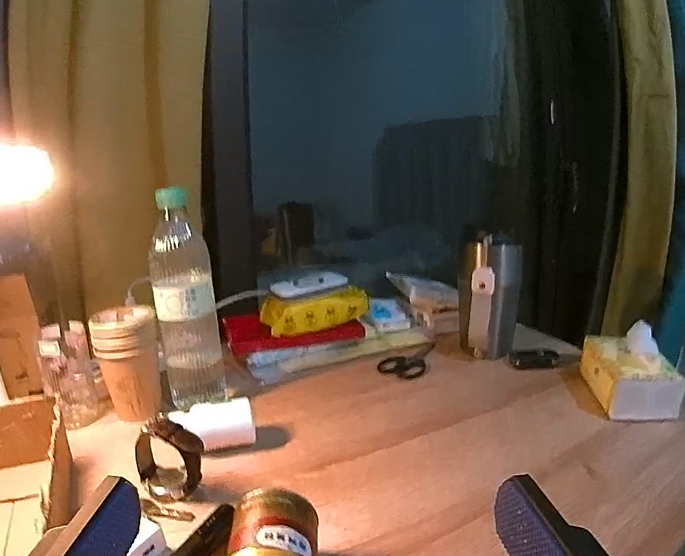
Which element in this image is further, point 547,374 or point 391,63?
point 391,63

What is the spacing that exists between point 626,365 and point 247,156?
61.1 cm

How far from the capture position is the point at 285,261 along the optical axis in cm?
78.4

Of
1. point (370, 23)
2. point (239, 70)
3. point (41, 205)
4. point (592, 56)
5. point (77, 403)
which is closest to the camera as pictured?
point (77, 403)

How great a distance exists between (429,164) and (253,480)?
78.9cm

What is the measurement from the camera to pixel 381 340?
2.040 feet

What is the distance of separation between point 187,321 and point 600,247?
103.3 cm

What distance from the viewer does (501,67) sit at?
3.531 feet

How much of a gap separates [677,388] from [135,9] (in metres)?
0.791

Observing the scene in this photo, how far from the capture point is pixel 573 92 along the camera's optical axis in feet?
3.339

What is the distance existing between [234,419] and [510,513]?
323 millimetres

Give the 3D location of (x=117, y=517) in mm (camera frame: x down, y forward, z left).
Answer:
(52, 83, 51)

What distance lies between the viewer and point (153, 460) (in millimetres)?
342

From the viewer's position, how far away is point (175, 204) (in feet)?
1.379

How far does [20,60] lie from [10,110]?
0.066 metres

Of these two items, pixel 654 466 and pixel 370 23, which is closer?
pixel 654 466

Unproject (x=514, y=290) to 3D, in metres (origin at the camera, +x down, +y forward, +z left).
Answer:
(0.010, 0.545, -0.215)

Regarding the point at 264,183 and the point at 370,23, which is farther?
the point at 370,23

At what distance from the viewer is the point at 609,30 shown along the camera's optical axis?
0.943m

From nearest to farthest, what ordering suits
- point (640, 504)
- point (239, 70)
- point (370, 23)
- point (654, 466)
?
1. point (640, 504)
2. point (654, 466)
3. point (239, 70)
4. point (370, 23)

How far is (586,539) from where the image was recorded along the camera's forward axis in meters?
0.071

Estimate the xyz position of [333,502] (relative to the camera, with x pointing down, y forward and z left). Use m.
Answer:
(0.169, 0.316, 0.006)

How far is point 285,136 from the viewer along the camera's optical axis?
747mm
